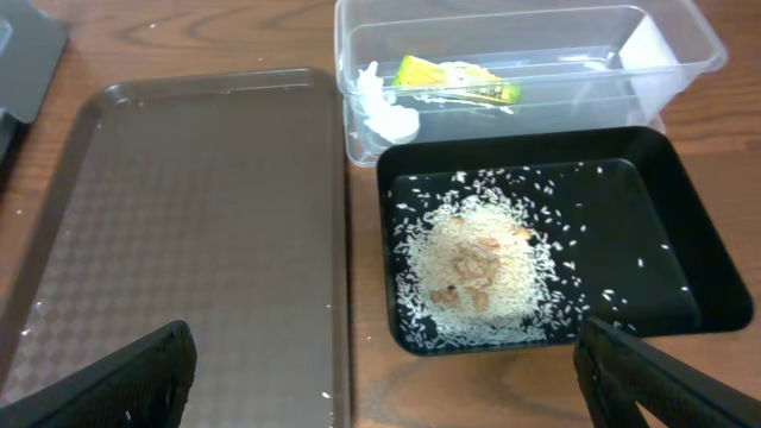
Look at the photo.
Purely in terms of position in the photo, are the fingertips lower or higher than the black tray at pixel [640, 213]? lower
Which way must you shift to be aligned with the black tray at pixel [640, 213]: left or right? right
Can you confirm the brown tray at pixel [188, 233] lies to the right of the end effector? no
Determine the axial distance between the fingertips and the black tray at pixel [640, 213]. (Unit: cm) 25.5 centimetres
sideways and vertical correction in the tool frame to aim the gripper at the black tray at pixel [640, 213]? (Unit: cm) right by 24.4 centimetres, then down by 7.8 centimetres
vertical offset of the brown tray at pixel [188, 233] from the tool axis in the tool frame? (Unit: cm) down by 10.1 centimetres
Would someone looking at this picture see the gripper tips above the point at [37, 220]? no
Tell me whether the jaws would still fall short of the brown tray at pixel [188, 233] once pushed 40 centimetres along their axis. no
